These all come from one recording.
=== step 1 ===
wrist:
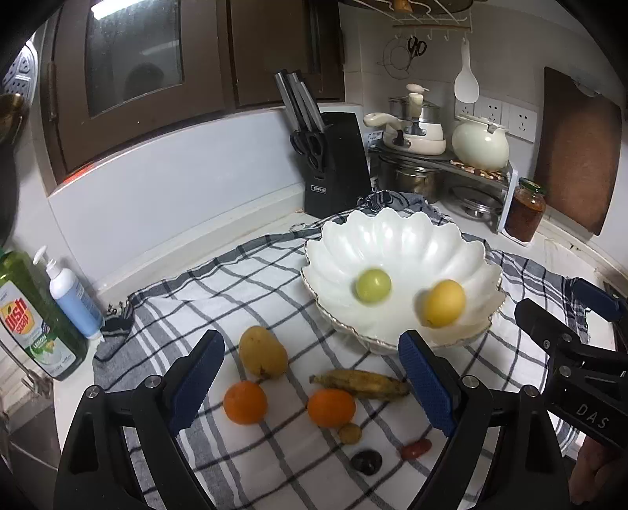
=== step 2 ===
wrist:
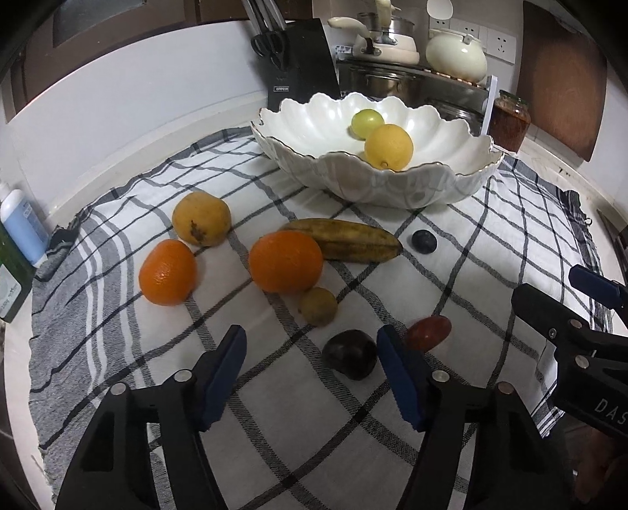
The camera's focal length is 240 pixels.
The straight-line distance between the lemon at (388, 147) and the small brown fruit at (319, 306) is 17.8 cm.
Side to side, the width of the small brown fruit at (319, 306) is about 2.3 cm.
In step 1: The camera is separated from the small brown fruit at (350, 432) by 18.5 cm.
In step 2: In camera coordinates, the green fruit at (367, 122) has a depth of 29.1 cm.
